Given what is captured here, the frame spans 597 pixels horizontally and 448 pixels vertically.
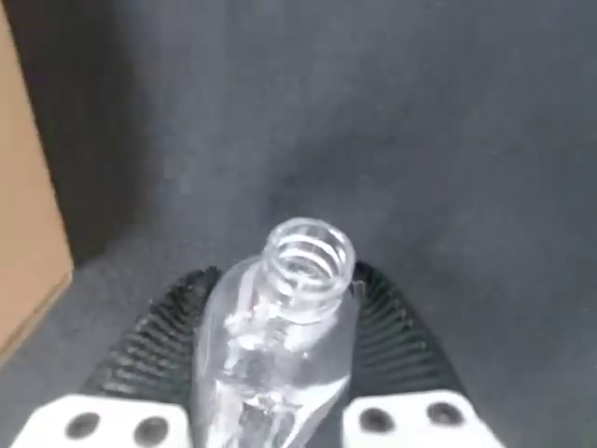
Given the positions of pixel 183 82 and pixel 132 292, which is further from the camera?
pixel 132 292

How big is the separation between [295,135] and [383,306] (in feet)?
0.185

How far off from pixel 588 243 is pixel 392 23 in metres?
0.098

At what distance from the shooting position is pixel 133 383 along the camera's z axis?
0.083m

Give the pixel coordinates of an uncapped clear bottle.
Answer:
[280, 345]

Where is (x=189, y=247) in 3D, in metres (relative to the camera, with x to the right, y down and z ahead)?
(-0.036, 0.010, 0.148)

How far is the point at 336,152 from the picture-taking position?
130 millimetres

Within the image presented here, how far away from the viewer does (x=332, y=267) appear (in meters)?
0.116

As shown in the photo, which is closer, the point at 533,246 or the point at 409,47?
the point at 409,47

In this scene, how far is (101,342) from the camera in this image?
16.8 cm

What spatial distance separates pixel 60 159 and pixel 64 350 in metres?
0.082

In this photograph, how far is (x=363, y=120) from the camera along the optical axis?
12.6 centimetres

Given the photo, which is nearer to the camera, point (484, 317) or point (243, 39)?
point (243, 39)

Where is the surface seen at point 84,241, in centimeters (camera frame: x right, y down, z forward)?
(-7.2, 0.8, 14.8)

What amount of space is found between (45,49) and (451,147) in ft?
0.400

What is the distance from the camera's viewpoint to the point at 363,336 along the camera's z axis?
0.327 ft

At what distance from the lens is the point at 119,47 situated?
120mm

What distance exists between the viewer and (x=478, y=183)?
5.26 inches
